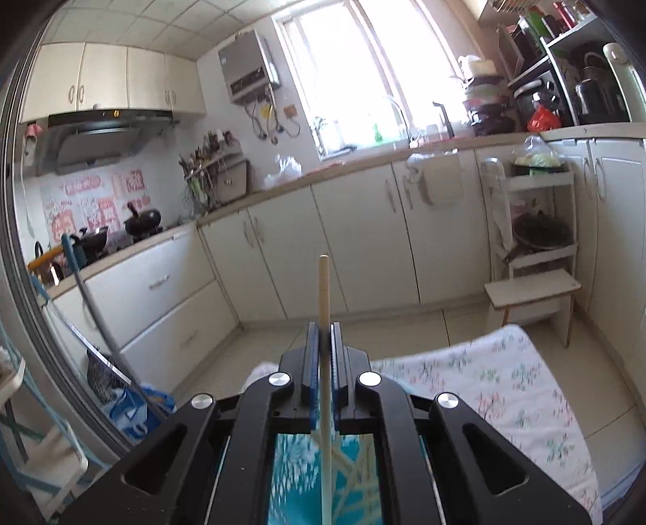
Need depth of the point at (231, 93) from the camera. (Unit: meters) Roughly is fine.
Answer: 1.34m.
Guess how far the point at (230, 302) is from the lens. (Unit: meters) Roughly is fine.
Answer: 1.50m.
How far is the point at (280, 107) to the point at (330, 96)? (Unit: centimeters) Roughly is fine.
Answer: 35cm.
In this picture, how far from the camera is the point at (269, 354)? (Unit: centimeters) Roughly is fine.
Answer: 125cm.
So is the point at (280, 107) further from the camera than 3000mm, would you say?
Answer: No.
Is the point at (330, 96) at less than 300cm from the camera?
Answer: Yes.
